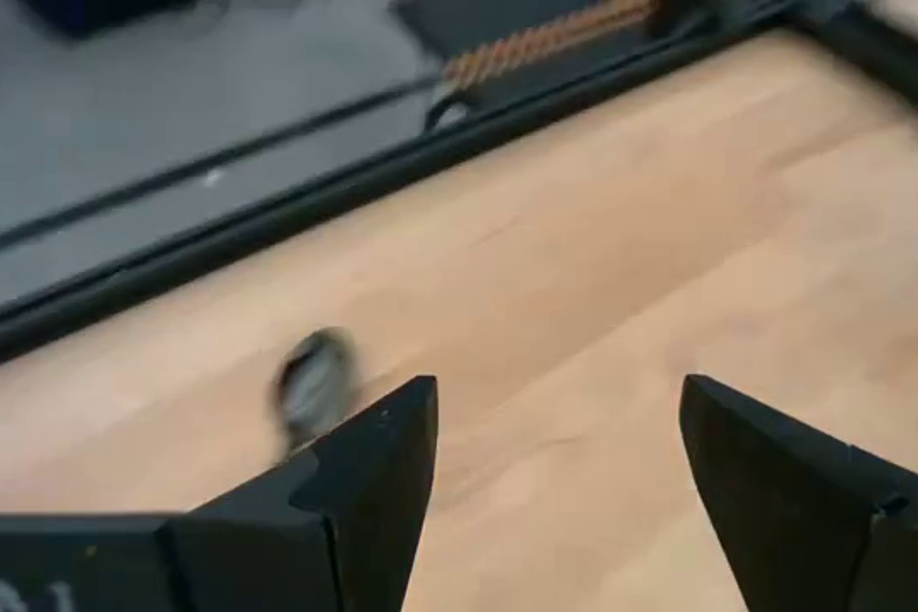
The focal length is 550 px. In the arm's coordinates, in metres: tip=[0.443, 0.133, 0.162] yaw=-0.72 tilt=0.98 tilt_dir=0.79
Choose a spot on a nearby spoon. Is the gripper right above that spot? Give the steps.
Nearby spoon: at (311, 378)
Where the gripper would land: (503, 571)
Error right in the image ≈ -0.098 m
Error up in the image ≈ 0.086 m
Image right, in the arm's axes = (cos(yaw), sin(yaw)) = (cos(-0.72), sin(-0.72)) = (0.752, -0.659)
Image up, in the arm's axes = (-sin(yaw), cos(yaw)) = (0.659, 0.752)
Move = error right × image right + error up × image up = -0.098 × (0.752, -0.659) + 0.086 × (0.659, 0.752) = (-0.017, 0.129) m
Target = tip + move = (0.443, 0.133) + (-0.017, 0.129) = (0.426, 0.262) m
Distance to move = √((-0.017)² + 0.129²) = 0.130 m
Lined up (within 0.02 m)? 0.130 ≥ 0.02, so no
